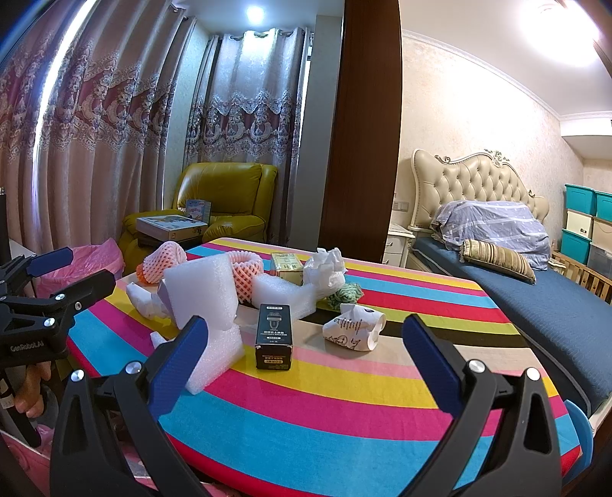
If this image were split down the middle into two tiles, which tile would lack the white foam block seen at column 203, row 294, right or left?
right

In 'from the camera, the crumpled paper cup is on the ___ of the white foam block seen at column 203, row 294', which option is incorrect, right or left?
left

